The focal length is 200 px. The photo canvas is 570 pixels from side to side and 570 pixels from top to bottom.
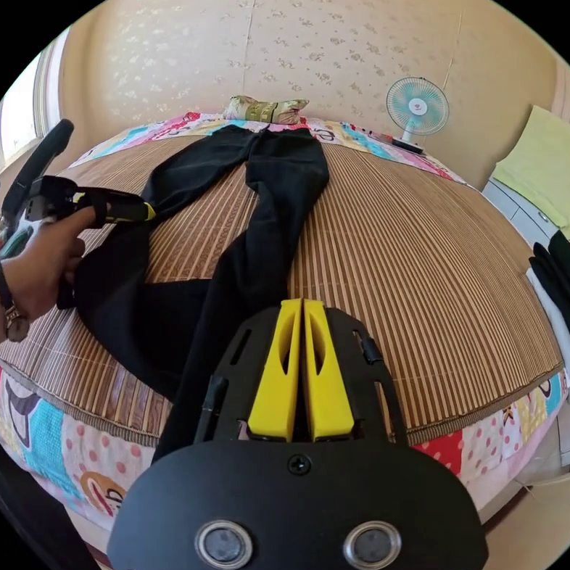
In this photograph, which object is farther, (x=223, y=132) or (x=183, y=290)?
(x=223, y=132)

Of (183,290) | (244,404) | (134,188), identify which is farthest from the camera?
(134,188)

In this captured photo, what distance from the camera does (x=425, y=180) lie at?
0.617m

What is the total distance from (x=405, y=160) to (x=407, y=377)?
3.429 ft

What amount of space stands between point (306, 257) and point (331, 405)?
212 millimetres

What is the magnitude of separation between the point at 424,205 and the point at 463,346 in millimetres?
409

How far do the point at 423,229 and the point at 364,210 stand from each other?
13.4cm

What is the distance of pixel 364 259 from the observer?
0.866 feet

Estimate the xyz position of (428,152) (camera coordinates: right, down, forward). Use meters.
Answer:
(1.111, -1.105, 1.206)

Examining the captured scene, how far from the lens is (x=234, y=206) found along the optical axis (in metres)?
0.334

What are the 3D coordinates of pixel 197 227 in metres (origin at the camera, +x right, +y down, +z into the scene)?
(-0.132, -0.088, 0.290)

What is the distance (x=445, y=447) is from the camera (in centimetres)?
11.2

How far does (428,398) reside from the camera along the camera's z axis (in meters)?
0.142

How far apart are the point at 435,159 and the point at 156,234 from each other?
1.663m

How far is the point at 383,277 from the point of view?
0.245 meters

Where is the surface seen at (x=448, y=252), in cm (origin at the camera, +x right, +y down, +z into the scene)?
(31.0, -7.2, 31.2)

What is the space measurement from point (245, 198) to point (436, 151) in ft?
5.828

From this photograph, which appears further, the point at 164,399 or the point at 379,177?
the point at 379,177

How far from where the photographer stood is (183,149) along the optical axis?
1.901ft

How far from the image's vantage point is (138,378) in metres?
0.138

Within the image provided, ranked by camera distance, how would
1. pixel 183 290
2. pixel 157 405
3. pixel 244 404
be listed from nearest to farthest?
pixel 244 404 → pixel 157 405 → pixel 183 290

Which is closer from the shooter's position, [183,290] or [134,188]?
[183,290]

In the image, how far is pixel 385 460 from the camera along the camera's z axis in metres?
0.037
